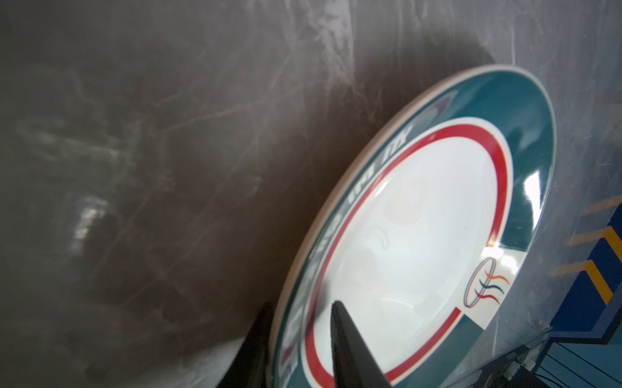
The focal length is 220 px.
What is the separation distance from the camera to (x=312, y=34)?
0.231 ft

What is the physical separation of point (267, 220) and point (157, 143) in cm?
4.2

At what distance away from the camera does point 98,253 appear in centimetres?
6.1

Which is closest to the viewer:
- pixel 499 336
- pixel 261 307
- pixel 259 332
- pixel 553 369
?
pixel 259 332

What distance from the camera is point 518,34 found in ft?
0.394

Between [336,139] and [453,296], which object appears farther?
[453,296]

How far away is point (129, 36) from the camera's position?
5.1 centimetres

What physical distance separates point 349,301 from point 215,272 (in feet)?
0.218

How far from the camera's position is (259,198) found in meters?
0.079

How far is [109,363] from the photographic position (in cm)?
7.2

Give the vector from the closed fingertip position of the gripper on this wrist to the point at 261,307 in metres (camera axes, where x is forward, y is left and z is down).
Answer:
(0.000, 0.017, -0.004)

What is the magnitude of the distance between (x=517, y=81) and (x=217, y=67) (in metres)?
0.118

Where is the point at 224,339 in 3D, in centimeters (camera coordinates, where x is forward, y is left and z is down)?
(9.1, 3.3, 5.8)

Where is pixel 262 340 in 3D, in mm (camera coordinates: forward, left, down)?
(71, 13, 46)

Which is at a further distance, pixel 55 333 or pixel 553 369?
pixel 553 369

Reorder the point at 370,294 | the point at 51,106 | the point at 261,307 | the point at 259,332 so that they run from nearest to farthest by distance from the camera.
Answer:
1. the point at 51,106
2. the point at 259,332
3. the point at 261,307
4. the point at 370,294

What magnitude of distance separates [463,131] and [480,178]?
0.130ft

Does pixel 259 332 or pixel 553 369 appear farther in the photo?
pixel 553 369

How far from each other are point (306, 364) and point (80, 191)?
0.103 metres

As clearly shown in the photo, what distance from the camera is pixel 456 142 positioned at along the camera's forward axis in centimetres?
10.4

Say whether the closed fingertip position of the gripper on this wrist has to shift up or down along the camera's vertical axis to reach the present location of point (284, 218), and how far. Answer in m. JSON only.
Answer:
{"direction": "up", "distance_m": 0.041}

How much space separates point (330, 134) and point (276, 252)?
0.049 meters

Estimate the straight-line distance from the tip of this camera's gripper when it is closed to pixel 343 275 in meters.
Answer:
0.025

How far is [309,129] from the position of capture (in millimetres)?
80

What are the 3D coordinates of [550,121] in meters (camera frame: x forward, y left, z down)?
(0.112, -0.128, -0.033)

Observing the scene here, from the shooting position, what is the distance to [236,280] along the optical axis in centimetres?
8.5

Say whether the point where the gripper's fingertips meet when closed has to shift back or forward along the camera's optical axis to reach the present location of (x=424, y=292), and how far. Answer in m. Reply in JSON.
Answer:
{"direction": "forward", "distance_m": 0.045}
